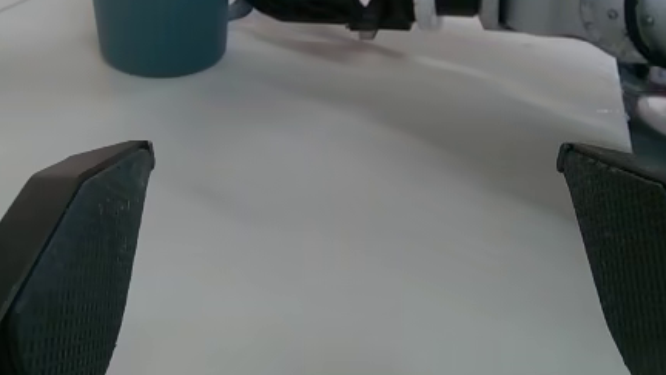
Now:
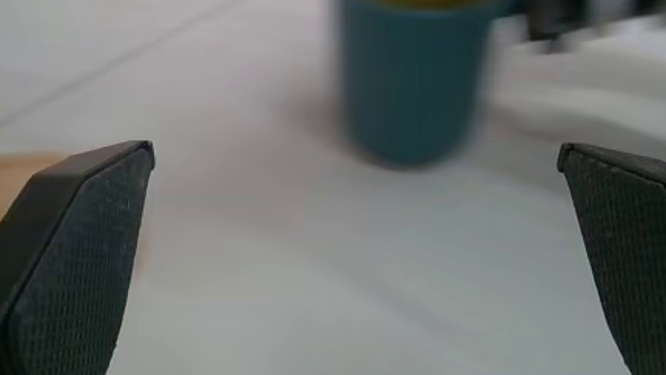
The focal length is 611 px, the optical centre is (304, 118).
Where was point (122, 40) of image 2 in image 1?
out of view
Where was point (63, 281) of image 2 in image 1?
on the gripper
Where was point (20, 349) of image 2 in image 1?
on the gripper
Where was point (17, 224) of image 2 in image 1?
on the gripper
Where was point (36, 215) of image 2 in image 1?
on the gripper
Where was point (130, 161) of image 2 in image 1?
on the gripper
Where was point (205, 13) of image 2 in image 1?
out of view
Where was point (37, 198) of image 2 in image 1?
on the gripper
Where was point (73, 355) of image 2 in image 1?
on the gripper
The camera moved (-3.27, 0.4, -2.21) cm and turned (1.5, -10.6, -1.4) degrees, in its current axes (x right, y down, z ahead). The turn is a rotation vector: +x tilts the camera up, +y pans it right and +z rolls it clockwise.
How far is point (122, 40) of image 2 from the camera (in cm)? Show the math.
Match in image 1: out of view, so can't triangulate
Depth: about 45.1 cm
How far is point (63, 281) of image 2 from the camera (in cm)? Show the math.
Match in image 1: it moves with the camera, so can't triangulate
Depth: about 6.9 cm
